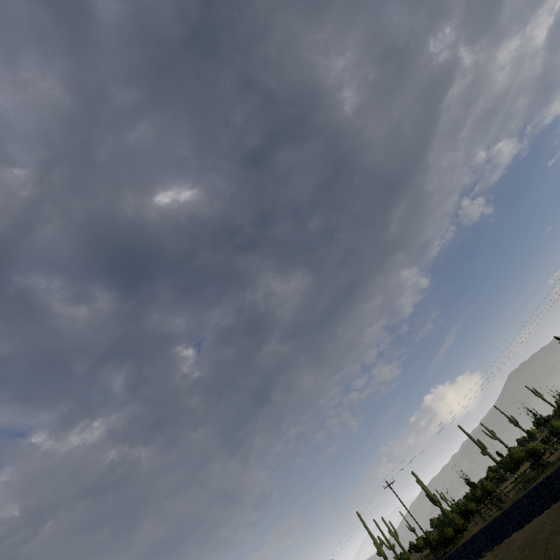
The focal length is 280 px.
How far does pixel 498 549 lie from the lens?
17.3 metres

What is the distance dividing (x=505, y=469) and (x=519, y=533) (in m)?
30.0

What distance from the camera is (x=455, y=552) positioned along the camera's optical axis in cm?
2648

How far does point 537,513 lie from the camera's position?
1662 centimetres

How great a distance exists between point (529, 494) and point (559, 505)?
8.84 m

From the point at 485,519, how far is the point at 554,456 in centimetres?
897

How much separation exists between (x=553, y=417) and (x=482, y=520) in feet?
138

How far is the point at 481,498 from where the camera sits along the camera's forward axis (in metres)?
34.6

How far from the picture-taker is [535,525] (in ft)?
51.3

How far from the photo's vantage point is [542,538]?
13664 millimetres

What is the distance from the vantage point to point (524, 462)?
124 feet

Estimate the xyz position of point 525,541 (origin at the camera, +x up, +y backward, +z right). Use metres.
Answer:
(-14.03, -15.04, 13.18)

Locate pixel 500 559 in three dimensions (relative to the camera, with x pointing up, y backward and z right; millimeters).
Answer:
(-15757, -15781, 12403)

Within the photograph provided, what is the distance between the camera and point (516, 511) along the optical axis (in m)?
20.8

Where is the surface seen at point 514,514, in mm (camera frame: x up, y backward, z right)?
(-17201, -20500, 17137)

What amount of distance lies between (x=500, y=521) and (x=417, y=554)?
45785mm

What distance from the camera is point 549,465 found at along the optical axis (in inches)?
965
